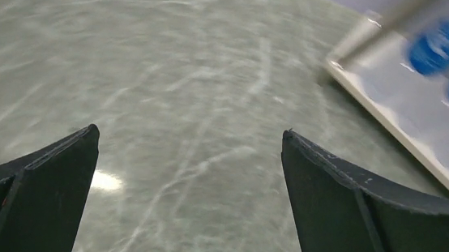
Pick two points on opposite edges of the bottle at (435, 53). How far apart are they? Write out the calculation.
Actual size ≈ 6.6 cm
Endpoints: (435, 25), (435, 73)
Size in the image = 73 - 25 = 48 px
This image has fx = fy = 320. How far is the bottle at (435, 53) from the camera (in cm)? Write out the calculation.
Distance from the camera = focal length × actual size / size in the image = 320 × 6.6 / 48 = 44.0 cm
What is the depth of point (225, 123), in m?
0.511
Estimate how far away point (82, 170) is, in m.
0.129
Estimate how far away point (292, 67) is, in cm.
59.6
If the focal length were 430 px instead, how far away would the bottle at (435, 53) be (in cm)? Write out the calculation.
Distance from the camera = focal length × actual size / size in the image = 430 × 6.6 / 48 = 59.1 cm
